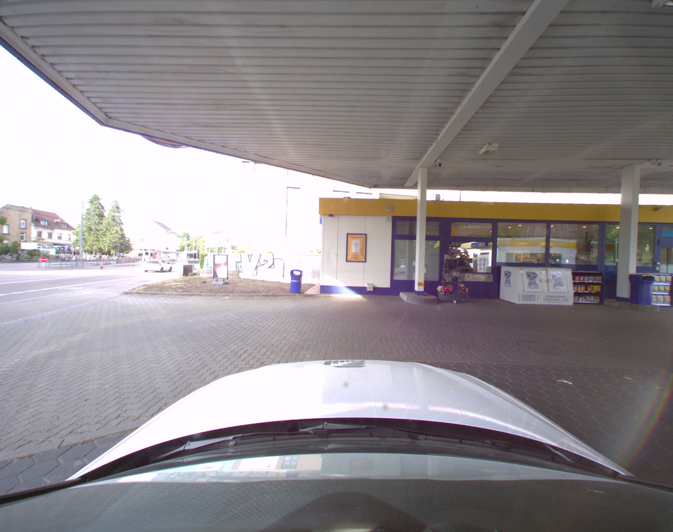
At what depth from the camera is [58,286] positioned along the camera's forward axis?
13721 millimetres

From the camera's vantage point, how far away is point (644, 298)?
7753mm

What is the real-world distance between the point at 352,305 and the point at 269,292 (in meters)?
4.04

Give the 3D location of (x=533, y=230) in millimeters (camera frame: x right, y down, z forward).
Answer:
(8794, -1564, 11544)

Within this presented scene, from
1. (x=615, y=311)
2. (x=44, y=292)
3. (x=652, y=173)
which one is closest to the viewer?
(x=615, y=311)

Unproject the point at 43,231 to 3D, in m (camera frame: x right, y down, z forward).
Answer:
(-76.01, -8.39, 64.31)

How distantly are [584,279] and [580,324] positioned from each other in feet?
12.4

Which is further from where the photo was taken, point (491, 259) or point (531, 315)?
point (491, 259)

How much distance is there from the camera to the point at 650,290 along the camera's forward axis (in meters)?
8.57

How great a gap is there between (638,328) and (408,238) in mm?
6084

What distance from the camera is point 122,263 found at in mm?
43600

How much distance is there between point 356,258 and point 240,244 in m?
33.3

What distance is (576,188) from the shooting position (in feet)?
34.6

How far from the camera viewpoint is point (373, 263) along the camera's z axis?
9.35m

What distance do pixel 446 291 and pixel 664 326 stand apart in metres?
4.86

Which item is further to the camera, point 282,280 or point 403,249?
point 282,280

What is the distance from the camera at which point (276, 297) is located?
9.42m

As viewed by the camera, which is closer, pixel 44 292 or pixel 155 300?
pixel 155 300

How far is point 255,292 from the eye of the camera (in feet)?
32.8

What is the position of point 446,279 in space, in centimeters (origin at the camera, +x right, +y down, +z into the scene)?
(342, 47, 818)

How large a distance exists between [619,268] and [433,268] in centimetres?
594

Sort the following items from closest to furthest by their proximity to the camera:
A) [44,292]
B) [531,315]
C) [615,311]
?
[531,315] < [615,311] < [44,292]

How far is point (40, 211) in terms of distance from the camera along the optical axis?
223 ft
